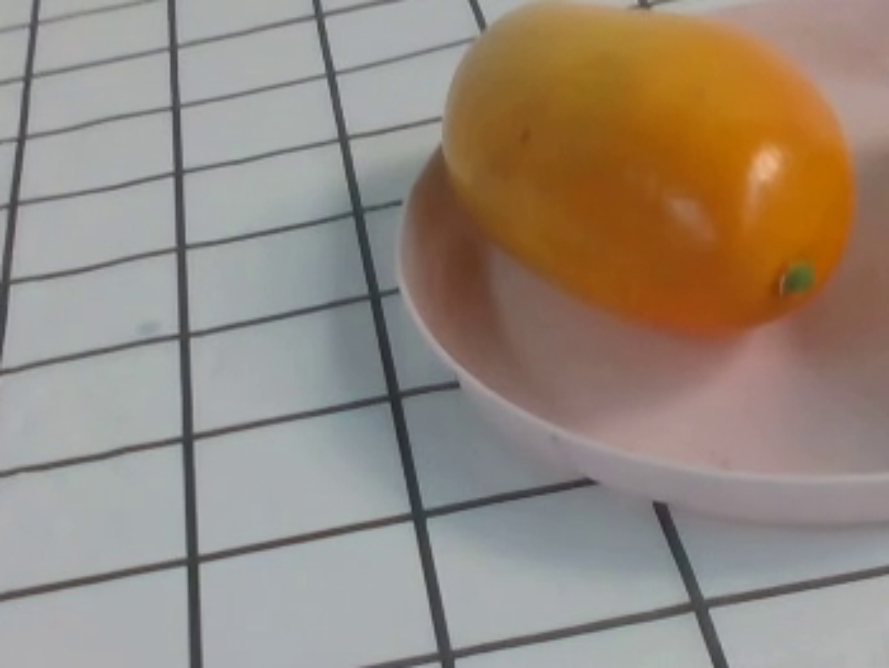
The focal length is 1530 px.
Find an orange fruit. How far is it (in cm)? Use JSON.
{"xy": [648, 161], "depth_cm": 29.7}
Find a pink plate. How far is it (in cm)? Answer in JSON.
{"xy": [753, 430], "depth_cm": 30.7}
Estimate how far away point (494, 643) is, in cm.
28.1
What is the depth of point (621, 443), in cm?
31.1
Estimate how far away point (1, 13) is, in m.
0.53
